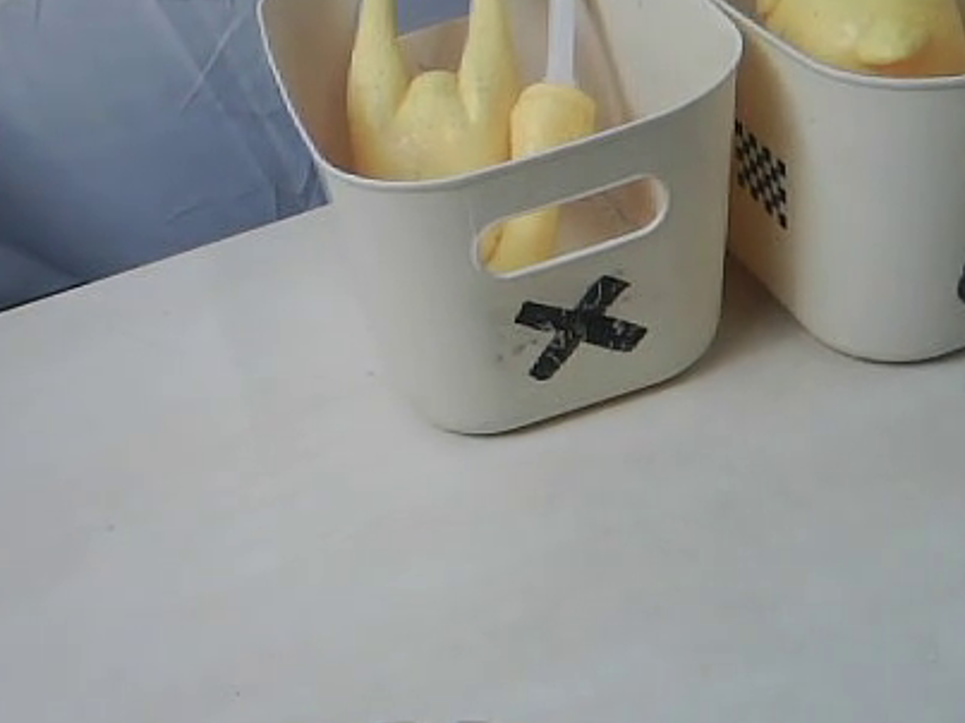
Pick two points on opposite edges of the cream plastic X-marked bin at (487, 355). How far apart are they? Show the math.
Physical size ≈ 16.2 cm
Edges: (334, 203), (726, 203)
Apparent size = 726 - 334 = 392 px
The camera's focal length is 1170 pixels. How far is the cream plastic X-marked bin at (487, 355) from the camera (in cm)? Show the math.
Depth = focal length * physical size / apparent size = 1170 * 16.2 / 392 = 48.4 cm
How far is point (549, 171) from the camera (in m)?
0.437
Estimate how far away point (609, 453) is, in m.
0.524
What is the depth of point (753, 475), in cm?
50.0
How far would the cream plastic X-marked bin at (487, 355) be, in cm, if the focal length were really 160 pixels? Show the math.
Depth = focal length * physical size / apparent size = 160 * 16.2 / 392 = 6.6 cm
